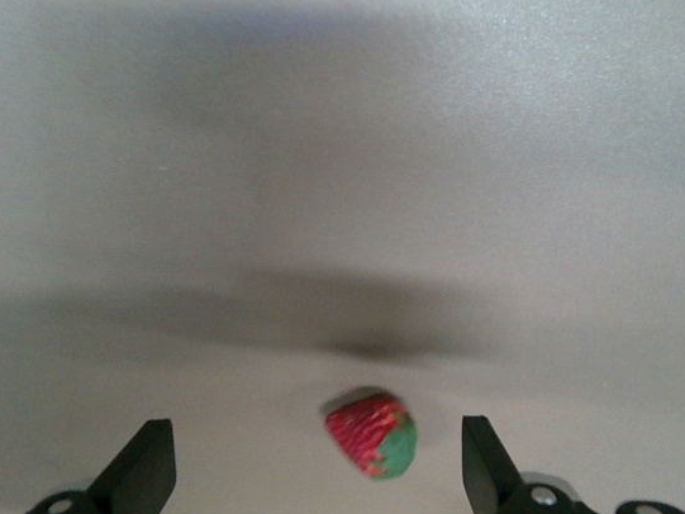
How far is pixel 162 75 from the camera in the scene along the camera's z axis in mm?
166

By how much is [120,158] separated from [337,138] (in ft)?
0.260

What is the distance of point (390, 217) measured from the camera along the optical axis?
18.0 cm

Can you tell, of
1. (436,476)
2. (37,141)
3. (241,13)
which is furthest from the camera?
(436,476)

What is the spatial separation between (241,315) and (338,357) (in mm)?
44

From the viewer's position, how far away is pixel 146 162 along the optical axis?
0.178 meters

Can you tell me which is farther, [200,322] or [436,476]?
[436,476]

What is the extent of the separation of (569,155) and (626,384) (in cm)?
10.3

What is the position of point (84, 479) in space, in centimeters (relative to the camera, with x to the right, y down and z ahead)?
(-12.7, 10.9, 24.3)

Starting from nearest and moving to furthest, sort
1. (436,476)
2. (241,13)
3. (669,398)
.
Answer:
1. (241,13)
2. (669,398)
3. (436,476)

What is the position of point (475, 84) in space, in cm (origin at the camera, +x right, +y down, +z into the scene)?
(4.4, -5.7, 16.0)

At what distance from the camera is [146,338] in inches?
8.19

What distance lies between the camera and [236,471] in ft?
0.771

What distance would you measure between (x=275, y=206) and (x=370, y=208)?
3.5 cm

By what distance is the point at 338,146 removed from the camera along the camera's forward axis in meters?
0.171

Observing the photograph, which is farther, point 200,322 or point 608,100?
point 200,322

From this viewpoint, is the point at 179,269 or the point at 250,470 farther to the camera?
the point at 250,470

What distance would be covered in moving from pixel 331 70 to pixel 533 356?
0.450ft

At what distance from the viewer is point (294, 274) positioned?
0.192 meters

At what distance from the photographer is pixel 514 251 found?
0.182 metres

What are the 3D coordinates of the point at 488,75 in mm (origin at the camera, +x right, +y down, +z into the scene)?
(48, -60, 159)

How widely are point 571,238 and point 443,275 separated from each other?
49mm

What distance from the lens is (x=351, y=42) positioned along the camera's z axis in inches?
6.22
